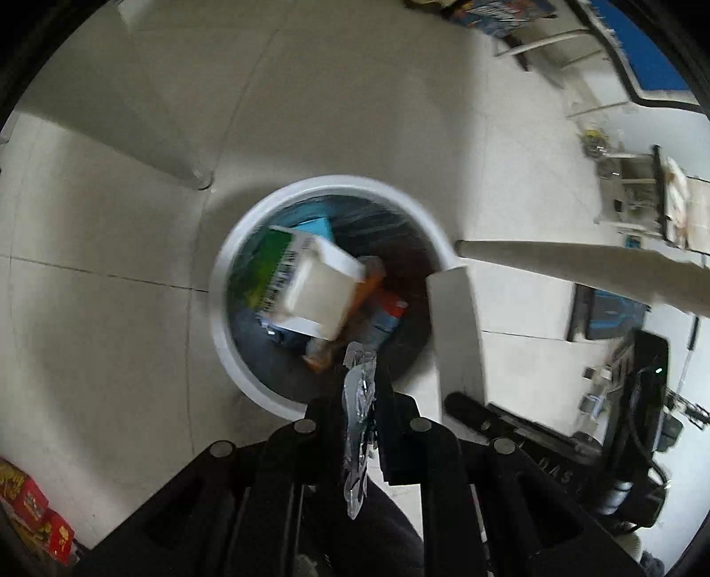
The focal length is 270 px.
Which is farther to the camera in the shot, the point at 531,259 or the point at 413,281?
the point at 531,259

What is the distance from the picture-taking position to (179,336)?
43.4 cm

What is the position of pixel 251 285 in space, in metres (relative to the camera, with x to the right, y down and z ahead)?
(-0.102, -0.016, 0.248)

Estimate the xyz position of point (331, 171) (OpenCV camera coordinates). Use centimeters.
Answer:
(-5.2, -24.7, 47.3)

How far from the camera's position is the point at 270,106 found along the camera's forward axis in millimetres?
407

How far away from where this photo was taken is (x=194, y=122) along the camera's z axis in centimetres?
36.4

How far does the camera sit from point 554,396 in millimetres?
998

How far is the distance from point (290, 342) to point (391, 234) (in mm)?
187

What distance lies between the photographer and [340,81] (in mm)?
436

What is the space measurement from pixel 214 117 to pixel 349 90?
279 mm

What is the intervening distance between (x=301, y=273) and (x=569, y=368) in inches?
53.54

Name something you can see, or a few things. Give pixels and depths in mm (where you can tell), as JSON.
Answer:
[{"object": "foil blister pack", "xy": [357, 426]}, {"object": "white trash bin", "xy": [221, 310], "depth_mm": 228}]

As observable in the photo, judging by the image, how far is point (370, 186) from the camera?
0.810ft

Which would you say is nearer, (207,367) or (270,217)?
(270,217)

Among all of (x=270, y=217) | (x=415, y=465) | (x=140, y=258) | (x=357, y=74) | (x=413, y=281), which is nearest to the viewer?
(x=415, y=465)

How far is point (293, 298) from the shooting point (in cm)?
23.2

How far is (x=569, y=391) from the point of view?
1.079 metres

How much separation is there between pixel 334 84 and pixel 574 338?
4.110 feet
